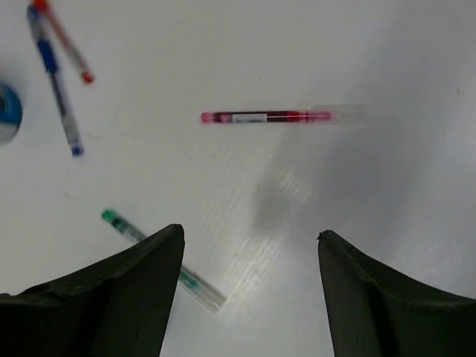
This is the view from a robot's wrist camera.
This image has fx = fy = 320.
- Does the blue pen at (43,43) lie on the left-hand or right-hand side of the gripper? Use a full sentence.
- Relative to my fingers, the blue pen at (43,43) is on my left.
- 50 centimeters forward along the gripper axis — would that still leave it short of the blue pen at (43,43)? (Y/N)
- N
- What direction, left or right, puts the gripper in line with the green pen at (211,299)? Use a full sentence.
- To grasp the green pen at (211,299), the jaws have to slide left.
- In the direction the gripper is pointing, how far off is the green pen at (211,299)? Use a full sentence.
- Along where the gripper points, the separation between its tips and the green pen at (211,299) is 35 millimeters.
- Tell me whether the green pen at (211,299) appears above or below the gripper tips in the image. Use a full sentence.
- The green pen at (211,299) appears below the gripper tips in the image.
